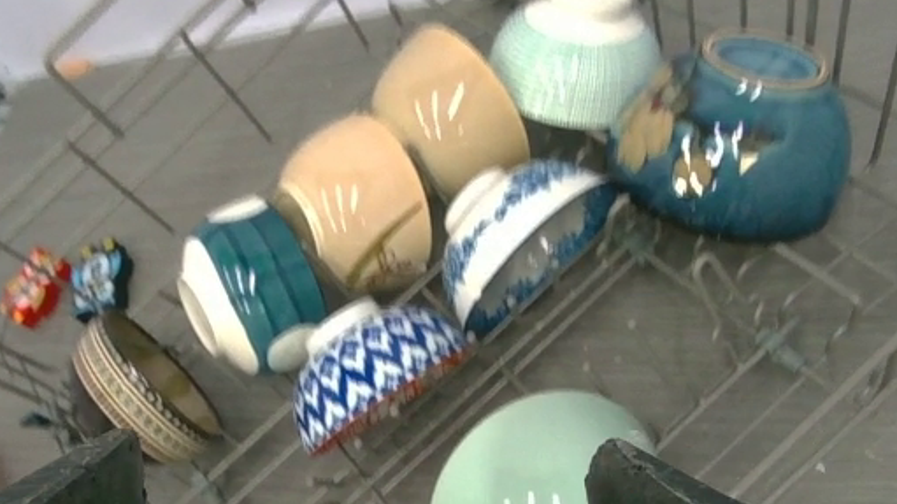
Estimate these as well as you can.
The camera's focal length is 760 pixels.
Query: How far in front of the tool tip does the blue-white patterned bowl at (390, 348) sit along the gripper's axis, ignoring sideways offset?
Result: 177 millimeters along the approach axis.
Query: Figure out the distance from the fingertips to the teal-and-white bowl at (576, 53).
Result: That's about 371 millimeters.
